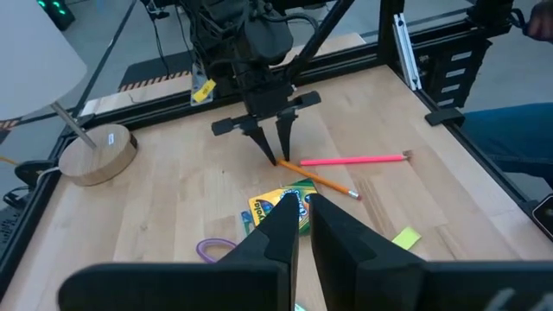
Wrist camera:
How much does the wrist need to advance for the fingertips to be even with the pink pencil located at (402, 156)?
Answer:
0.318 meters
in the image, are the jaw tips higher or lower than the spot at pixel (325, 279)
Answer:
higher
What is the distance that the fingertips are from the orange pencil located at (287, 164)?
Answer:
0.358 meters
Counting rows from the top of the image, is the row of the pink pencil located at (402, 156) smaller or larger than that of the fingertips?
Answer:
smaller
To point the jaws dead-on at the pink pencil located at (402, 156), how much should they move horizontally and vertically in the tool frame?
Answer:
right 0.183 meters, then down 0.093 meters
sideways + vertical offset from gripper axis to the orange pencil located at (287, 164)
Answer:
right 0.003 meters, then down 0.115 meters
